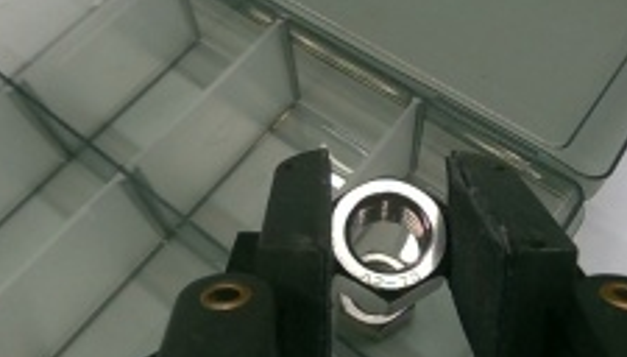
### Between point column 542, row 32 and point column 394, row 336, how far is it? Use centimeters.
Somewhere around 12.2 centimeters.

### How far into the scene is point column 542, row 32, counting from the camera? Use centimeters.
Depth: 21.5 centimeters.

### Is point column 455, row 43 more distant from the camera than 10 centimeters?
Yes.

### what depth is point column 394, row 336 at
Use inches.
I'd estimate 6.8 inches.

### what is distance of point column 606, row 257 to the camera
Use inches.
Looks like 7.1 inches.

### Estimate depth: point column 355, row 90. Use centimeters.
The depth is 21.3 centimeters.

